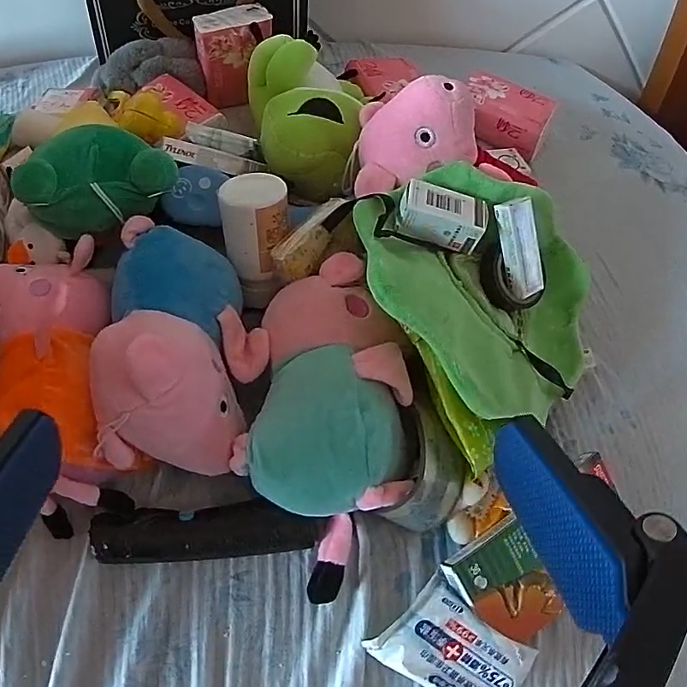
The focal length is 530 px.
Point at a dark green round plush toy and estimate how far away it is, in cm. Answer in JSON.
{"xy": [91, 178], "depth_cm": 39.5}
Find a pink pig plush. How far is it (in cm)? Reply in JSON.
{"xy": [423, 127], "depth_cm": 38.0}
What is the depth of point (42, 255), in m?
0.41
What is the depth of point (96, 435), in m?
0.31
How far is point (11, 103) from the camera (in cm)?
68.0
